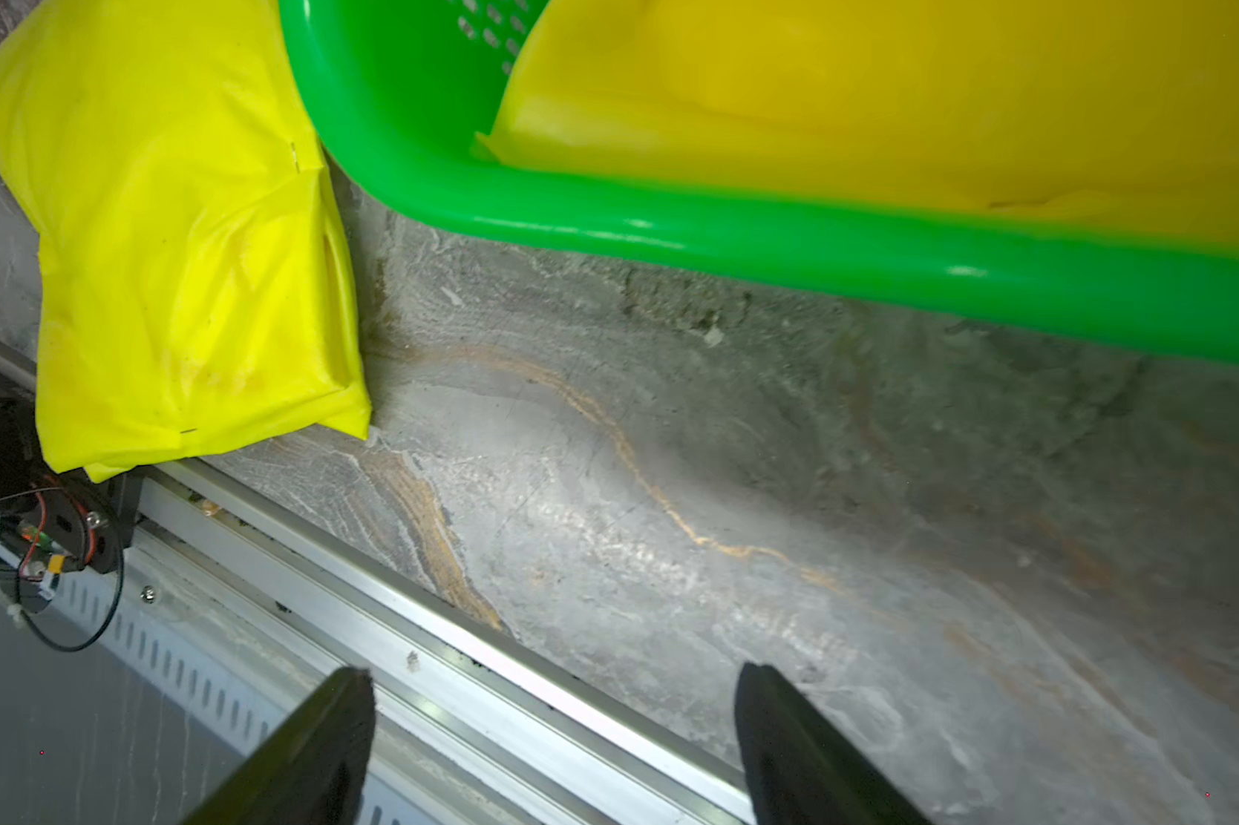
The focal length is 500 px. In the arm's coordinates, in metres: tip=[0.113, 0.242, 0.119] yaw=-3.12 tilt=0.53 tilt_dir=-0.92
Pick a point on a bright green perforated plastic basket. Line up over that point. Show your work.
Bright green perforated plastic basket: at (401, 41)
Where the gripper would land: (659, 535)
Gap right in the image ≈ -0.061 m
Gap up in the image ≈ 0.145 m
Image right, in the arm's axes = (cos(yaw), sin(yaw)) = (cos(-3.12), sin(-3.12)) = (-1.000, -0.022)
Image up, in the arm's axes = (-sin(yaw), cos(yaw)) = (0.022, -1.000)
Move = gap right × image right + gap up × image up = -0.061 × (-1.000, -0.022) + 0.145 × (0.022, -1.000) = (0.064, -0.144) m
Target = tip + move = (0.113, 0.242) + (0.064, -0.144) = (0.177, 0.098) m
Length of the move = √(0.064² + (-0.144)²) = 0.158 m
Lined up before moving (within 0.02 m)? 0.158 ≥ 0.02, so no
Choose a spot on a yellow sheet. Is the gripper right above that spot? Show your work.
Yellow sheet: at (144, 127)
Where the gripper would land: (659, 535)
Gap right in the image ≈ -0.220 m
Gap up in the image ≈ 0.162 m
Image right, in the arm's axes = (cos(yaw), sin(yaw)) = (cos(-3.12), sin(-3.12)) = (-1.000, -0.022)
Image up, in the arm's axes = (-sin(yaw), cos(yaw)) = (0.022, -1.000)
Move = gap right × image right + gap up × image up = -0.220 × (-1.000, -0.022) + 0.162 × (0.022, -1.000) = (0.224, -0.157) m
Target = tip + move = (0.113, 0.242) + (0.224, -0.157) = (0.337, 0.085) m
Length of the move = √(0.224² + (-0.157)²) = 0.274 m
Lined up (within 0.02 m)? 0.274 ≥ 0.02, so no
